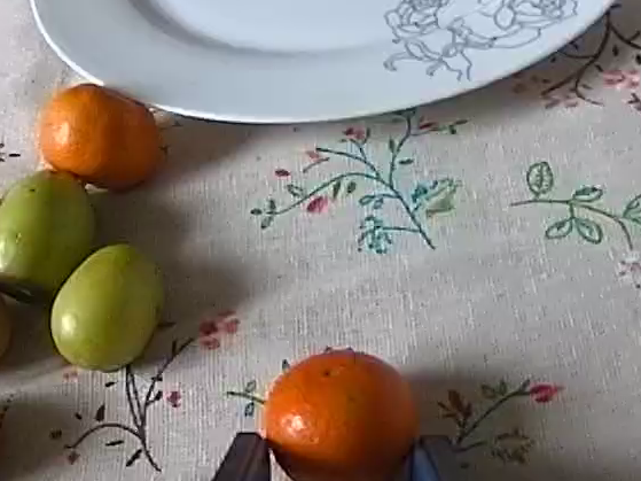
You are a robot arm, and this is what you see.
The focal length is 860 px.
Question: Swinging the camera to the left, is the green fruit at (107, 313) lost from view later or earlier than the middle of the current shot?
Answer: Later.

Question: Putting the mandarin at (336, 412) and the green fruit at (107, 313) in a lunchbox without changing their sideways order in the image, on which side does the mandarin at (336, 412) end up: left or right?
Answer: Right.

